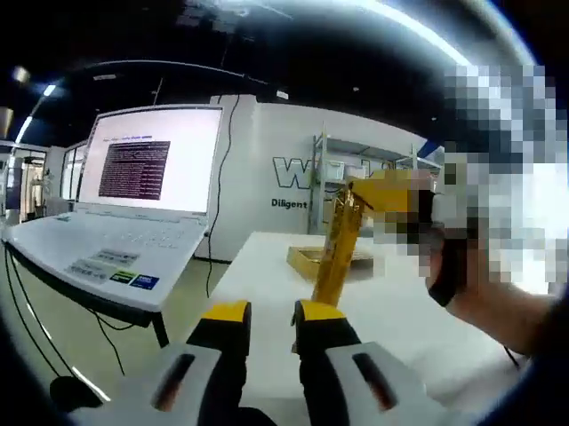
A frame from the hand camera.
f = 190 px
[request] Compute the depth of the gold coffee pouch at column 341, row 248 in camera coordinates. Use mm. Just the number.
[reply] 121
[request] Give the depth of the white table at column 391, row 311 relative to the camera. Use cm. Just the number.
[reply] 27.3
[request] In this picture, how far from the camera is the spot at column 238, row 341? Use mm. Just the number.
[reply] 68
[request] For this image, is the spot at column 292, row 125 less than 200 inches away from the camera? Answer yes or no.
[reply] yes
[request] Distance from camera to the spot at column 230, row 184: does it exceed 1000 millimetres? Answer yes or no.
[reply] yes
